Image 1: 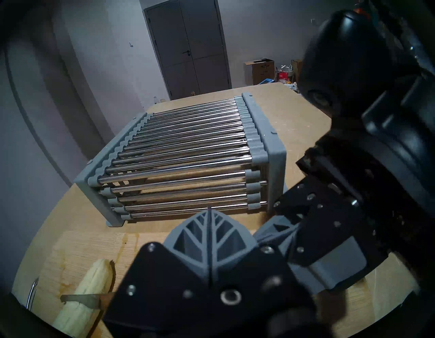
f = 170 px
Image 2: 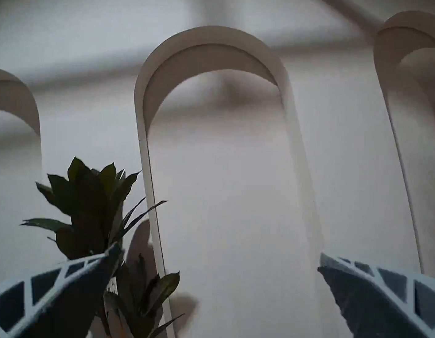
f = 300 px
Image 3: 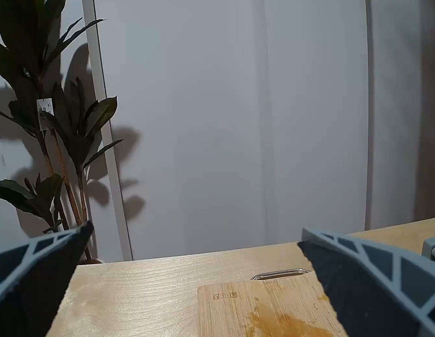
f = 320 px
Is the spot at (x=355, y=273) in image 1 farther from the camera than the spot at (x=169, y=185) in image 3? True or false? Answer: False.
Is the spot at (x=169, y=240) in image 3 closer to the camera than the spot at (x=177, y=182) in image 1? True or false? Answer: False.
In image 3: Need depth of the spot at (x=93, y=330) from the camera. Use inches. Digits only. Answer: 16
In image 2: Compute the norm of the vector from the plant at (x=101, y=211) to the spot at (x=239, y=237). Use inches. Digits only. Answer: 29
